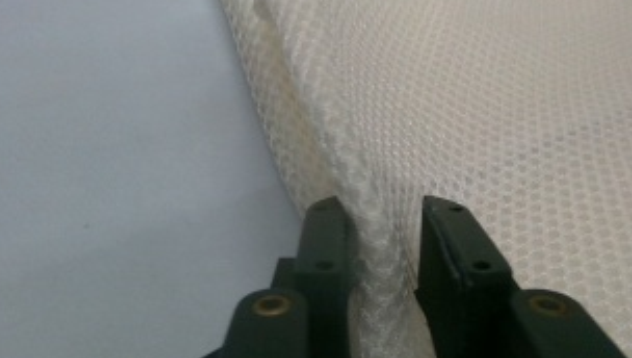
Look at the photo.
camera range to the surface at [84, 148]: 12.5 centimeters
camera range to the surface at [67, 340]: 10.4 centimeters
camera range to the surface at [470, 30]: 17.9 centimeters
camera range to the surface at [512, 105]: 16.7 centimeters
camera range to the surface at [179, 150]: 13.0 centimeters
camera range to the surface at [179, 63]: 14.3 centimeters
